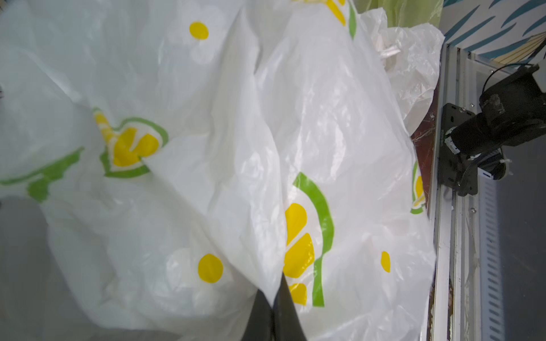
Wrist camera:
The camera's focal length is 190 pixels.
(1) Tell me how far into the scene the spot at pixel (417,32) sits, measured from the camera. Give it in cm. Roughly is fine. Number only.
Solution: 24
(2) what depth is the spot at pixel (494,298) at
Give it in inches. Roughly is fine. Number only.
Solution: 12
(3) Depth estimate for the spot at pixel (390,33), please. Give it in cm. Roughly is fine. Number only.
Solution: 25
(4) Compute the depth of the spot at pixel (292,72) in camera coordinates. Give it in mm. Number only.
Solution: 88
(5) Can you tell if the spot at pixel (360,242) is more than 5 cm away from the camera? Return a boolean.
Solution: True
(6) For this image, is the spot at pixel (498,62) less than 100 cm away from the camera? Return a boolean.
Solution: True
